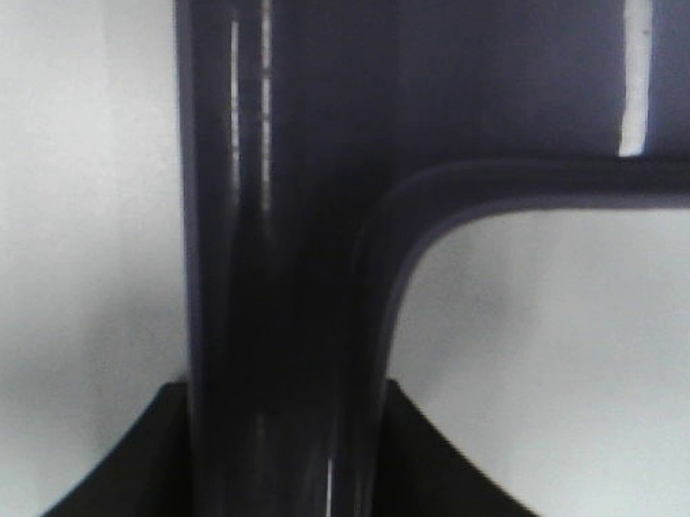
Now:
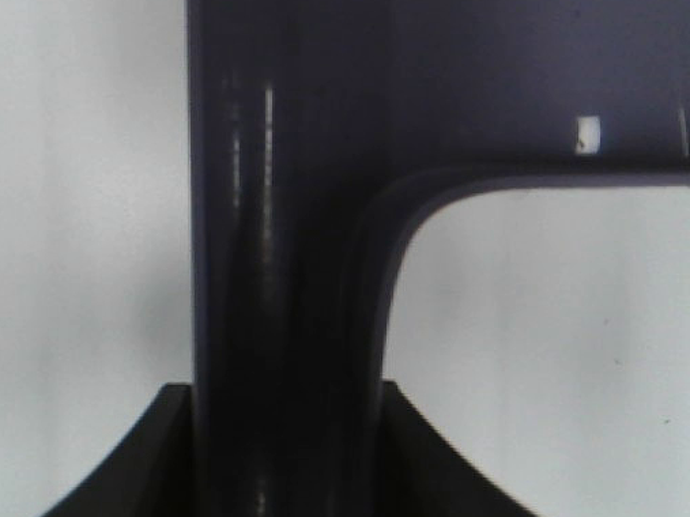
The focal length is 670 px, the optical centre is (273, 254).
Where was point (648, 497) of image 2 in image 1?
out of view
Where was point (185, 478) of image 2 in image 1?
on the gripper
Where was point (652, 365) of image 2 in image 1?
out of view
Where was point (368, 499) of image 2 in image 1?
on the gripper
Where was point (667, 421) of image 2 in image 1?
out of view
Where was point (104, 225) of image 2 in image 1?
[74, 154]
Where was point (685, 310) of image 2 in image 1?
out of view
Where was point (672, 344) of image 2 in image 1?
out of view
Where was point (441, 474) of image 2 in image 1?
on the gripper
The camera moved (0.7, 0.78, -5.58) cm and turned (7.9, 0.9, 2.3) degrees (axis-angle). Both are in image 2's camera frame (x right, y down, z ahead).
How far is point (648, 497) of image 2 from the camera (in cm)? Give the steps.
In image 1: out of view, so can't triangulate
Depth by eye ≈ 20.2 cm
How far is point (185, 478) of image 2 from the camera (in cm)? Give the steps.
In image 1: it moves with the camera, so can't triangulate
Depth by eye ≈ 10.3 cm
